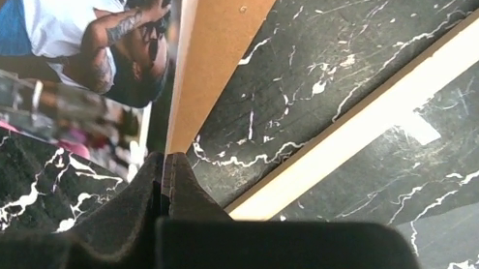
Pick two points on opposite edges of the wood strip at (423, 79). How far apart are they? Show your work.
Actual span ≈ 1.9 cm
Edges: (410, 62), (434, 93)
Apparent span = sqrt((434 - 410)^2 + (93 - 62)^2) = 39 px
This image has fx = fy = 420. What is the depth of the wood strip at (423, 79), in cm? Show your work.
Depth = focal length * actual span / apparent span = 420 * 1.9 / 39 = 20.5 cm
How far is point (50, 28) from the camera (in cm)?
26.7
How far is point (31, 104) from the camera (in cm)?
27.9
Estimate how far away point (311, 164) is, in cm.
23.1
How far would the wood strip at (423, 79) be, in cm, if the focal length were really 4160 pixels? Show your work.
Depth = focal length * actual span / apparent span = 4160 * 1.9 / 39 = 202.7 cm
